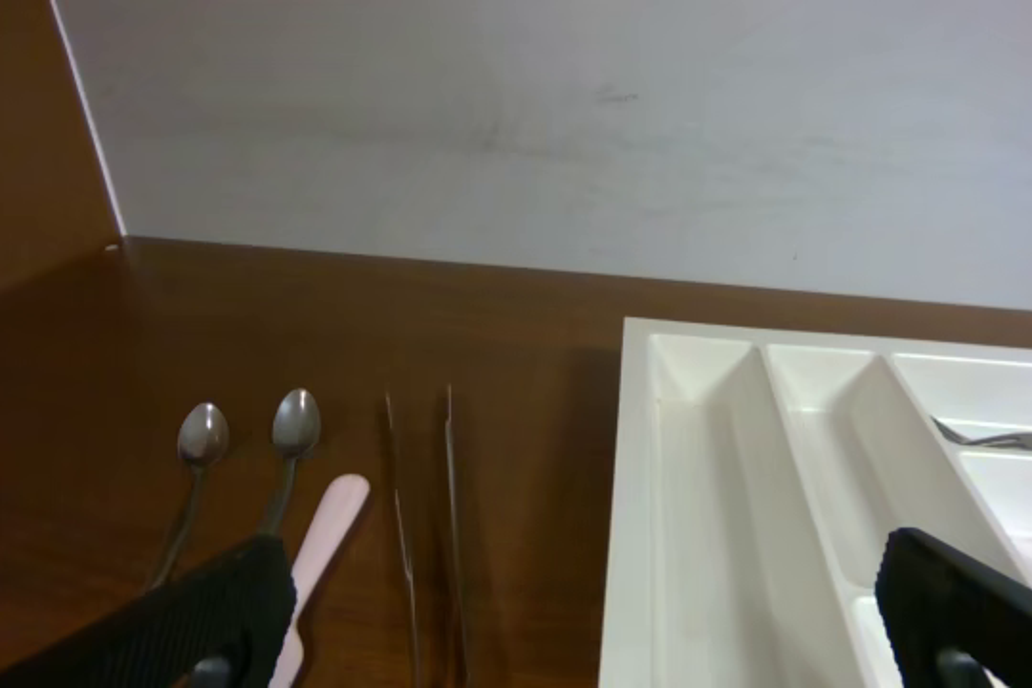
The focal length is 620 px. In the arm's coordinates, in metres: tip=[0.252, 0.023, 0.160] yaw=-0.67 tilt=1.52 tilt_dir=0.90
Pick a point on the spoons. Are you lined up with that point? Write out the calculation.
Spoons: at (203, 434)
Where the gripper would land if it went straight down: below the image
Offset right in the image: about -0.219 m
Offset up in the image: about 0.221 m
Image right, in the arm's axes = (cos(yaw), sin(yaw)) = (cos(-0.67), sin(-0.67)) = (0.784, -0.621)
Image up, in the arm's axes = (-sin(yaw), cos(yaw)) = (0.621, 0.784)
Move = offset right * image right + offset up * image up = -0.219 * (0.784, -0.621) + 0.221 * (0.621, 0.784) = (-0.034, 0.309) m
New position = tip + move = (0.252, 0.023) + (-0.034, 0.309) = (0.218, 0.332) m
Distance to move = sqrt((-0.034)^2 + 0.309^2) = 0.311 m
Lined up (within 0.02 m)? 0.311 >= 0.02, so no
